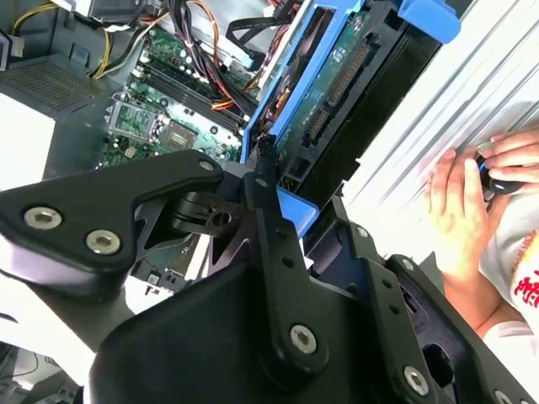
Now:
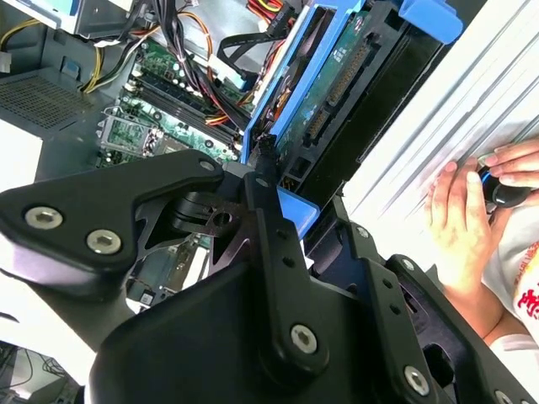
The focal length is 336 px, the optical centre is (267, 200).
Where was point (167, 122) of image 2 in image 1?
[173, 108]
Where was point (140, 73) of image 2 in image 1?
[148, 59]
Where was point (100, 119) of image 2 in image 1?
[109, 105]
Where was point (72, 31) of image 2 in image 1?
[85, 14]
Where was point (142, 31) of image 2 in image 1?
[151, 18]
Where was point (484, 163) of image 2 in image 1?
[481, 153]
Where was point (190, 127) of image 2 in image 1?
[196, 113]
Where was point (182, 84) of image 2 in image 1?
[188, 71]
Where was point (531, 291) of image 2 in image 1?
[528, 279]
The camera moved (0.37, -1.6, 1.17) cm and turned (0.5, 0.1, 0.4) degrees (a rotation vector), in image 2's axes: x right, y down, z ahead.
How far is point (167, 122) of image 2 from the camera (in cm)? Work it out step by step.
In image 1: (173, 108)
Lens distortion: small
Corrected for the turn = (173, 108) rotated by (-0.5, -0.1, -0.4) degrees = (172, 112)
Disparity in y = 112 − 122 = -10 px
Pixels from centre = 112 − 200 = -88 px
Depth = (focal length × move down − pixels from centre × move ahead) / disparity = (336 × (-1.6) − (-88) × 1.17) / (-10) = (-537.6 − (-102.96)) / (-10) = -434.64 / (-10) = 43.5 cm
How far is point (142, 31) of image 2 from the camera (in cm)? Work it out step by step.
In image 1: (151, 18)
Lens distortion: small
Corrected for the turn = (151, 18) rotated by (-0.5, -0.1, -0.4) degrees = (150, 22)
Disparity in y = 22 − 31 = -9 px, too small to triangulate
Estimated depth ≈ 36.4 cm
